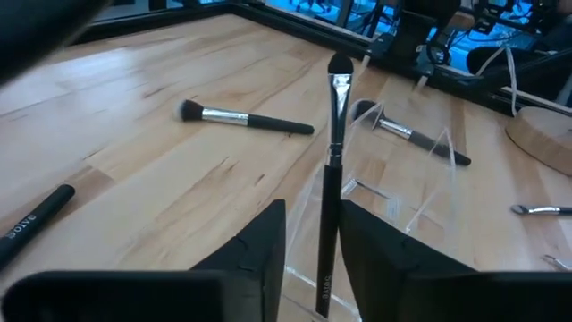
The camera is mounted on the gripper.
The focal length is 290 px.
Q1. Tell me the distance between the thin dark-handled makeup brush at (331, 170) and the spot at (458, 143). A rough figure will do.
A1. roughly 35 cm

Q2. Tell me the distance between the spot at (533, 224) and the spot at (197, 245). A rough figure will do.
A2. roughly 32 cm

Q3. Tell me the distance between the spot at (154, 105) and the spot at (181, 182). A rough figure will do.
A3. roughly 12 cm

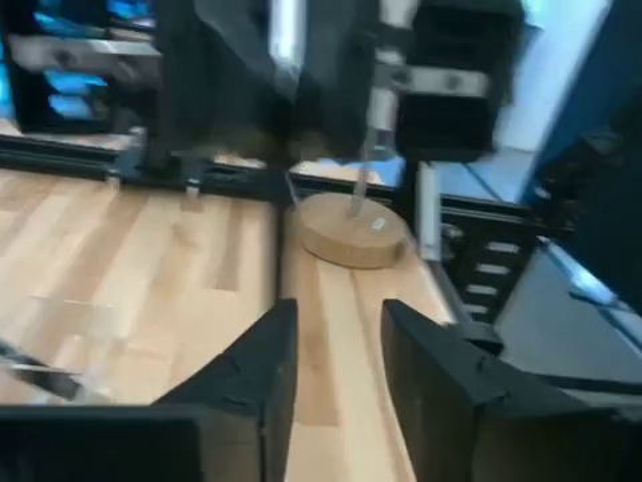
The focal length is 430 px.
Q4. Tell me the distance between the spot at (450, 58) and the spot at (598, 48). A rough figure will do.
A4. roughly 301 cm

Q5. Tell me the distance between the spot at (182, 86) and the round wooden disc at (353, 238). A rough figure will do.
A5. roughly 41 cm

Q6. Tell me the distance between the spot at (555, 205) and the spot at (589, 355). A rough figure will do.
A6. roughly 158 cm

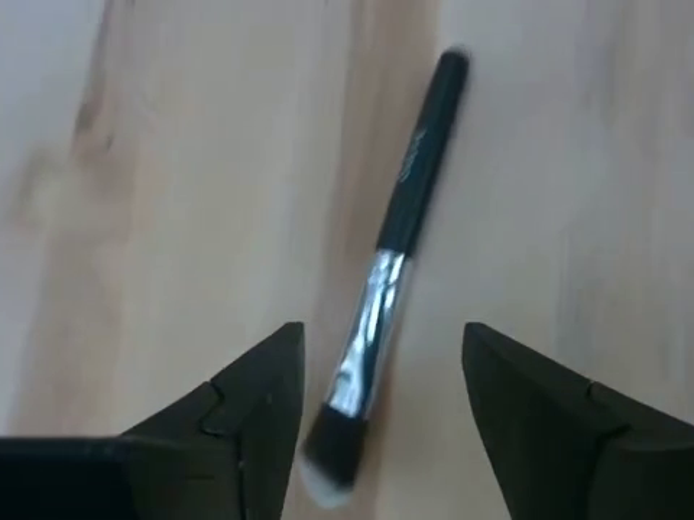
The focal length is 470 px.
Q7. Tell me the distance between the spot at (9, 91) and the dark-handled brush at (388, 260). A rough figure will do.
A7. roughly 17 cm

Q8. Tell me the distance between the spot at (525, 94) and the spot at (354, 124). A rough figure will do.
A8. roughly 5 cm

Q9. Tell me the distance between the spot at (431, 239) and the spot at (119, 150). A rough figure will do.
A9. roughly 12 cm

